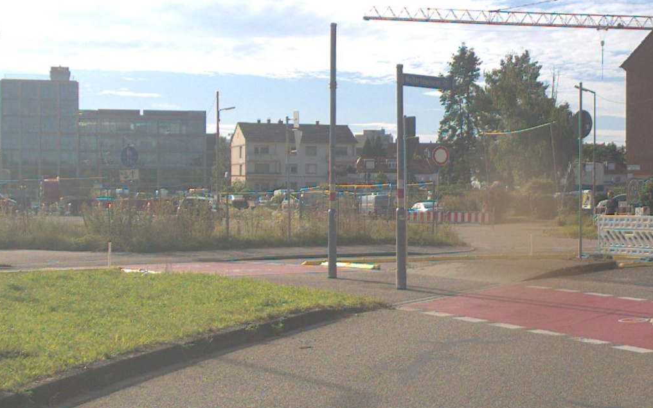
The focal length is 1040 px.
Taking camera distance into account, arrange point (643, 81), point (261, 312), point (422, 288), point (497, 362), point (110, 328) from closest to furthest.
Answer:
point (497, 362)
point (110, 328)
point (261, 312)
point (422, 288)
point (643, 81)

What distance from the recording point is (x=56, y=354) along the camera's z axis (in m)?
8.99

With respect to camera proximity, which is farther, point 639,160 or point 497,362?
point 639,160

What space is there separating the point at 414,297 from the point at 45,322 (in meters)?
6.59

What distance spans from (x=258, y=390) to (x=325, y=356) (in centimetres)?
172

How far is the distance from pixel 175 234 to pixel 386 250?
5999mm

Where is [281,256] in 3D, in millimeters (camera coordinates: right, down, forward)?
(-1158, 1289, 27169)

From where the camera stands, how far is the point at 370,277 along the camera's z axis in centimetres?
1944

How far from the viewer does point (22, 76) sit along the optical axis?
944 cm

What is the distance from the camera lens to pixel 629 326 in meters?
12.6

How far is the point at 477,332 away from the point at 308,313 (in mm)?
2139

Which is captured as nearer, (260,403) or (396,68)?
(260,403)

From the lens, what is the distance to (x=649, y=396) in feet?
26.5

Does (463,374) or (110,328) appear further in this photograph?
(110,328)

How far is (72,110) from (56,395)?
2.77m

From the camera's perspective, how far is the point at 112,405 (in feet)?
25.6

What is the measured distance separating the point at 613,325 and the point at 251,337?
4536 millimetres

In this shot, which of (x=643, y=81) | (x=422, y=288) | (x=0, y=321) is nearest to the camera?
(x=0, y=321)

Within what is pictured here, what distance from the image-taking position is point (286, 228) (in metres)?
30.8

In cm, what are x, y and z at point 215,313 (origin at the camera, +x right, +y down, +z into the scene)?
(-123, 117, 1173)

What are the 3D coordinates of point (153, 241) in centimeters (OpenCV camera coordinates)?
(-475, 99, 2913)

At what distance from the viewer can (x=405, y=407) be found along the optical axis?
25.0 ft

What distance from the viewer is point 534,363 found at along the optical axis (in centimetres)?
976
